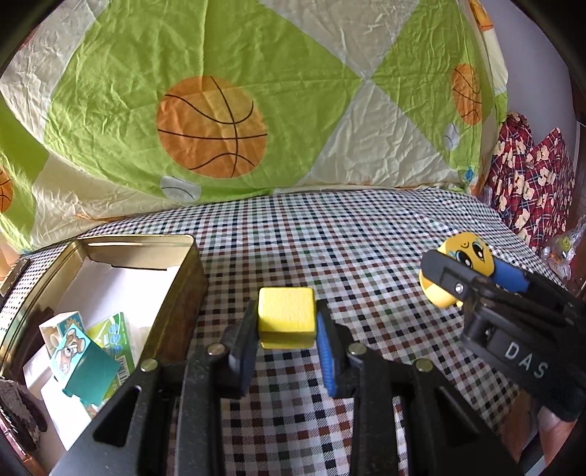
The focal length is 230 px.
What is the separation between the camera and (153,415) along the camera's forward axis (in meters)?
0.04

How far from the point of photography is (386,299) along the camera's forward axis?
0.630ft

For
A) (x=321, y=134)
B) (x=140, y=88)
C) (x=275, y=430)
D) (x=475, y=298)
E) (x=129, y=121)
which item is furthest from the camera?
(x=321, y=134)

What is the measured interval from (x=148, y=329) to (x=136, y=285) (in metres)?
0.07

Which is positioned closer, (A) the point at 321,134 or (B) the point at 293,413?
(B) the point at 293,413

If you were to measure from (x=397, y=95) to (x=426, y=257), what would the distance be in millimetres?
333

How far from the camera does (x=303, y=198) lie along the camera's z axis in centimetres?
36.4

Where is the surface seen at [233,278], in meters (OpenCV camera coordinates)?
(-0.052, 0.028, 0.218)

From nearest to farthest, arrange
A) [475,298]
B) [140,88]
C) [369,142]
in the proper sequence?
1. [475,298]
2. [140,88]
3. [369,142]

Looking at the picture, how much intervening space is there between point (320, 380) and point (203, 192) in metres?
0.31

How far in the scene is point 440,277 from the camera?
0.345 ft

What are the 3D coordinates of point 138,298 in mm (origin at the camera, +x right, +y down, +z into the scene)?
(-147, 48, 183)

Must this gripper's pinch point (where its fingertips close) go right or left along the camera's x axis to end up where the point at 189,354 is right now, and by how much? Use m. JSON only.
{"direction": "left", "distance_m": 0.074}

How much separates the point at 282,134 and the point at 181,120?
143 millimetres

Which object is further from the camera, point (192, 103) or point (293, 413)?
point (192, 103)

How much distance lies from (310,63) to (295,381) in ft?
1.20

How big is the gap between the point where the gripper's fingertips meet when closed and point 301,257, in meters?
0.12

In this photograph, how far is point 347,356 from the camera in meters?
0.07

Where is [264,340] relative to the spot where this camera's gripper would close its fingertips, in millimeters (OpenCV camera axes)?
(-11, 10, -26)

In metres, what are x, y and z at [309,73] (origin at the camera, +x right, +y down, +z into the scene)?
(0.033, -0.248, 0.241)

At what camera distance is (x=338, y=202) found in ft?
1.17

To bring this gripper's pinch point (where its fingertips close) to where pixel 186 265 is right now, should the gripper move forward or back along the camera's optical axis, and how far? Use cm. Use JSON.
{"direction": "forward", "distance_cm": 3.2}

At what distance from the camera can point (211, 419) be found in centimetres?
4.5

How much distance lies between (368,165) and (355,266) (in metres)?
0.22

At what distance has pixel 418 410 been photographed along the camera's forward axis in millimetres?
46

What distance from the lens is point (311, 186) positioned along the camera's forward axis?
0.36 m
